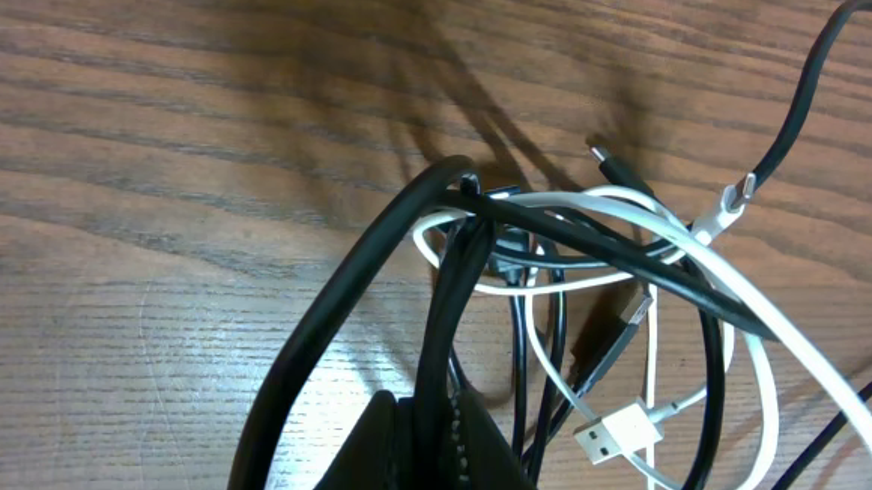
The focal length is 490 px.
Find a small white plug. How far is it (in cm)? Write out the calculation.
Location: (623, 433)
Opposite edges: (585, 450), (650, 419)
Span in pixels = sqrt((650 - 585)^2 + (450 - 419)^2) = 72 px
True span ≈ 2.6 cm
Distance = focal length * true span / span in pixels = 490 * 2.6 / 72 = 17.7 cm
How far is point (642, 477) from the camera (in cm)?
22.1
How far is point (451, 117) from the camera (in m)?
0.162
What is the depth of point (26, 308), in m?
0.148
